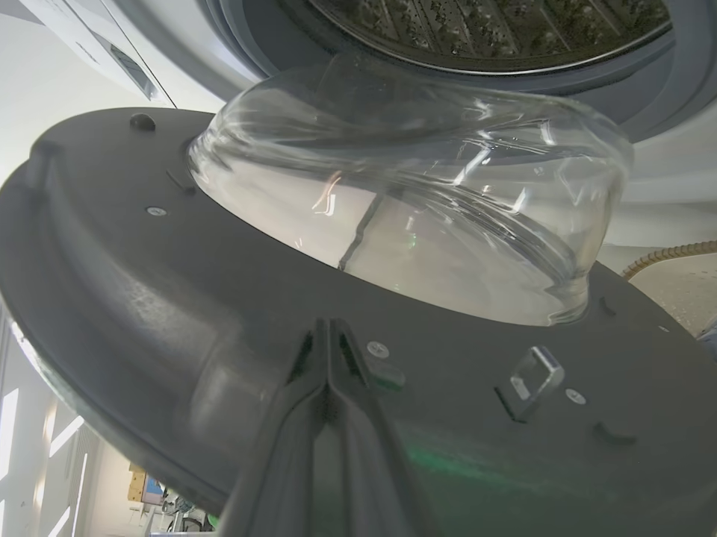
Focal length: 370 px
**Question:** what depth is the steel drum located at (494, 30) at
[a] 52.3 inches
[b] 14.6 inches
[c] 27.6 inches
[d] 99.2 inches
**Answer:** [b] 14.6 inches

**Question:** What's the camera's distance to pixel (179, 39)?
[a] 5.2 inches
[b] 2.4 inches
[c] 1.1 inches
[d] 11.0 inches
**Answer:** [d] 11.0 inches

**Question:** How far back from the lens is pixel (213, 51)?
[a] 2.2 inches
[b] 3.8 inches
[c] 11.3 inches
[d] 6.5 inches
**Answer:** [c] 11.3 inches

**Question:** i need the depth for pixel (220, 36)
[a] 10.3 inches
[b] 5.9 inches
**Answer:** [a] 10.3 inches

